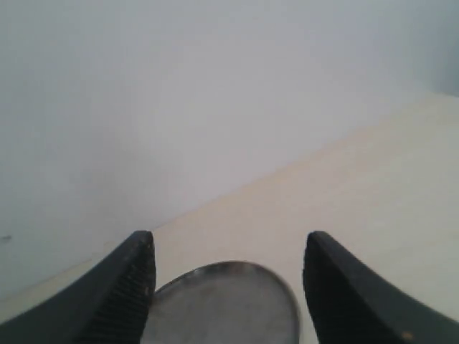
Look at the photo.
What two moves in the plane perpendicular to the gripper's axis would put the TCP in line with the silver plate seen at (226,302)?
Move the gripper 0.1 cm to the left and 25.1 cm down.
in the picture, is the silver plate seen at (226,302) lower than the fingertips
Yes.
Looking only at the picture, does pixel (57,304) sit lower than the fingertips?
Yes.
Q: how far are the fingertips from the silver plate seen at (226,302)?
My estimate: 35.5 cm.
